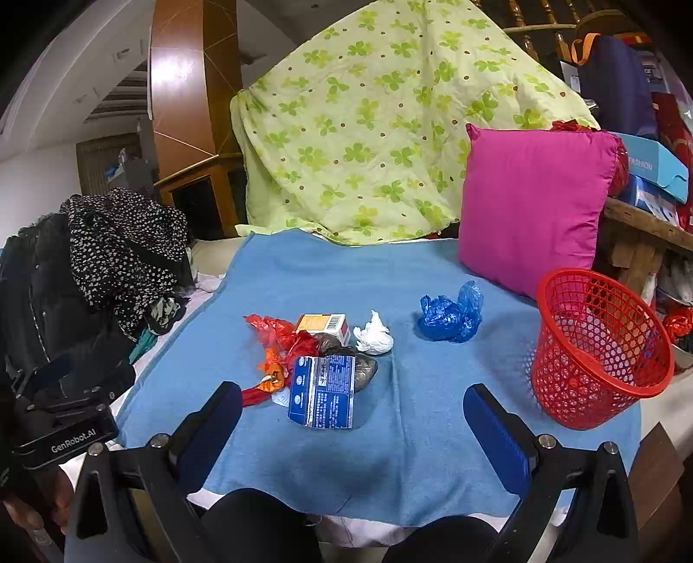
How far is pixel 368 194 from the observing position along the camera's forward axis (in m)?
1.021

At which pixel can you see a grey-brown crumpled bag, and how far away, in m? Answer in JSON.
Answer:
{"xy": [364, 368], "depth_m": 0.350}

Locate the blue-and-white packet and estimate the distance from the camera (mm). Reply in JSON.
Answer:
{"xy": [322, 389], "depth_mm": 301}

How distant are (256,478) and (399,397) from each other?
0.213m

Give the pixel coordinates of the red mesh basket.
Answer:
(600, 346)

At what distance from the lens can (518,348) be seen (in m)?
0.375

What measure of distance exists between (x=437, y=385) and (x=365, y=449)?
0.137 m

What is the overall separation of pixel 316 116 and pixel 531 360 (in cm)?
117.2

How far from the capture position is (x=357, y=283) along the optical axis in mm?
645

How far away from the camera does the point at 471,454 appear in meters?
0.248

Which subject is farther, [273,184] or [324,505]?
[273,184]

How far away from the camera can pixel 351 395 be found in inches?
11.96

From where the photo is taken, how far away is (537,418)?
264 mm

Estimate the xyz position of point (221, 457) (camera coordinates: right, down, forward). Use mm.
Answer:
(-171, 201, 282)

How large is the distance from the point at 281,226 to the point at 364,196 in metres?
0.395

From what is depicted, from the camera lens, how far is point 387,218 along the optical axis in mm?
977

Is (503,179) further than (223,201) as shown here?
No

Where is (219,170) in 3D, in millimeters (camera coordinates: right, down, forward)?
(-565, -578, 940)

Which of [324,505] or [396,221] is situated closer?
[324,505]

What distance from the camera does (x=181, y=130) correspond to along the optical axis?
0.836 metres
